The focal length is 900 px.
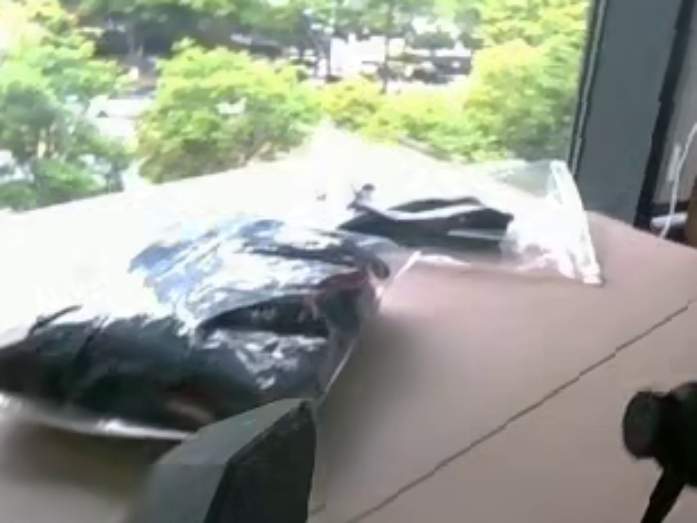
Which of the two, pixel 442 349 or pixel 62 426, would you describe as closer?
pixel 62 426

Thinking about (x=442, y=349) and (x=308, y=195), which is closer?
(x=442, y=349)

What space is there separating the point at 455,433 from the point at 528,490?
0.164 ft

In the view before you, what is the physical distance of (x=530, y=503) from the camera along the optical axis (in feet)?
1.231

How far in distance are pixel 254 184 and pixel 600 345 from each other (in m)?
0.277

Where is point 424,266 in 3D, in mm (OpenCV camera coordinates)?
(51, 3, 595)

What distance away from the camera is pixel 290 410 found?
101 mm

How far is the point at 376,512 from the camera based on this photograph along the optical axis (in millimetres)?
363

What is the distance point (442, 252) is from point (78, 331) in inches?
10.67

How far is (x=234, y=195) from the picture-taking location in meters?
0.638

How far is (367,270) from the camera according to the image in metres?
0.482

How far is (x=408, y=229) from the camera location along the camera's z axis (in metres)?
0.587

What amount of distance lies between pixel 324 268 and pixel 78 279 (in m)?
0.138

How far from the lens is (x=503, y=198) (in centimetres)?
67.4

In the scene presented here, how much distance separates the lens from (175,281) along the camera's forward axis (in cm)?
43.7

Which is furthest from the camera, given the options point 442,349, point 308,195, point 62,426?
point 308,195

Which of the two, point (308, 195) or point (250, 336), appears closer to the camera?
point (250, 336)

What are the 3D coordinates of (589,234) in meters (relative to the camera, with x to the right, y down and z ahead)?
(0.178, -0.020, 0.649)

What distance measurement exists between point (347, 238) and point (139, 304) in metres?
0.134

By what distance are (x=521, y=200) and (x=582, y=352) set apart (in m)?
0.193

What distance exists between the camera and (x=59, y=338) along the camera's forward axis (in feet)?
1.293

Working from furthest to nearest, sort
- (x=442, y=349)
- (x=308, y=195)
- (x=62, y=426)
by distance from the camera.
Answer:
(x=308, y=195) > (x=442, y=349) > (x=62, y=426)

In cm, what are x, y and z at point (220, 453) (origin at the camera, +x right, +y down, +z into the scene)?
(-1.2, 1.8, 8.3)
